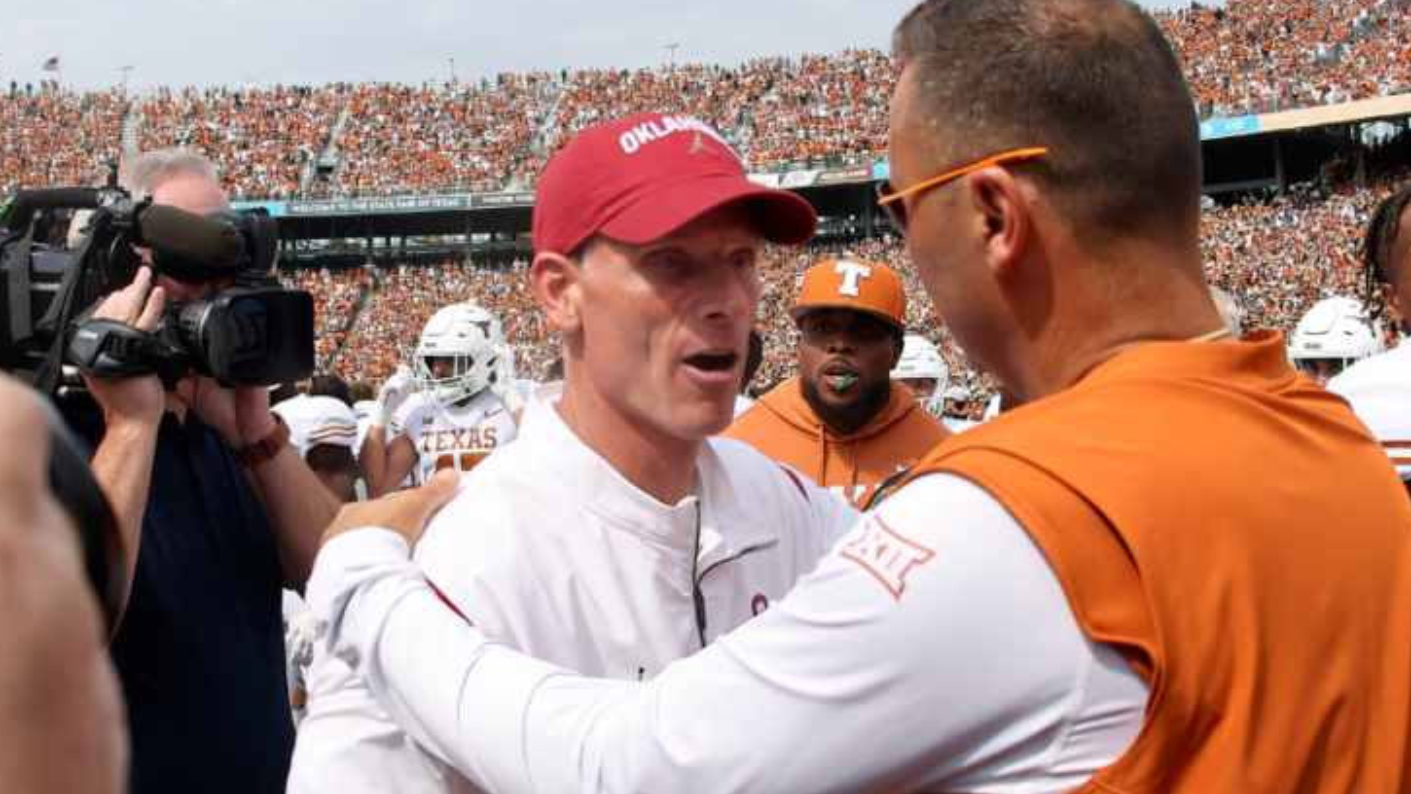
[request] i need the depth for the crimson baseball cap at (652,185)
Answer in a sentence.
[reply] In camera coordinates, the crimson baseball cap at (652,185) has a depth of 130 centimetres.
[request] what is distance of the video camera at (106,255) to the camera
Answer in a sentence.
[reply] The video camera at (106,255) has a depth from the camera of 169 centimetres.
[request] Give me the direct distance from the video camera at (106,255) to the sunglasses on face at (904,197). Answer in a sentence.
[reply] Going straight from the video camera at (106,255) to the sunglasses on face at (904,197) covers 96 centimetres.
